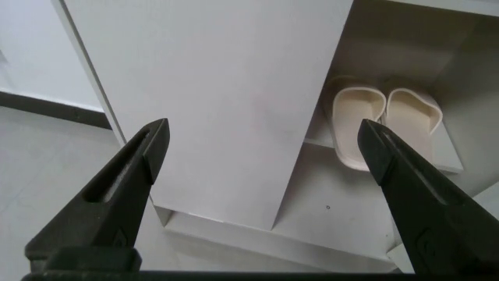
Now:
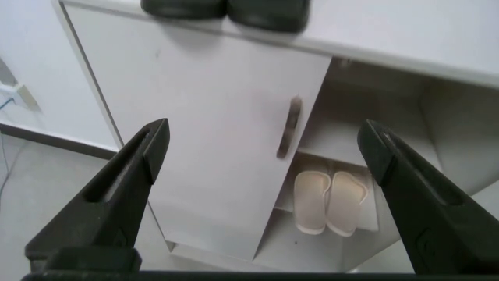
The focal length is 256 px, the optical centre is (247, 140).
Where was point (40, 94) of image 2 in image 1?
out of view
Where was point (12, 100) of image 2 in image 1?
out of view
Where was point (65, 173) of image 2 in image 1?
[41, 140]
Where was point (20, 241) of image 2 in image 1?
out of view
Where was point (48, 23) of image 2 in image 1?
out of view
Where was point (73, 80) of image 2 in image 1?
out of view
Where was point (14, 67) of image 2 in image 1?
out of view
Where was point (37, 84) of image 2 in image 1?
out of view
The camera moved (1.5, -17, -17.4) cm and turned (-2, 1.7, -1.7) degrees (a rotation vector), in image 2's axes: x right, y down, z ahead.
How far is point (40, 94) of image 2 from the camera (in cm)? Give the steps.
Same point in image 1: out of view, so can't triangulate
Depth by eye ≈ 67.1 cm
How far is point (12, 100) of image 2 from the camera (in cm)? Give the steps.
Same point in image 1: out of view, so can't triangulate
Depth by eye ≈ 70.5 cm
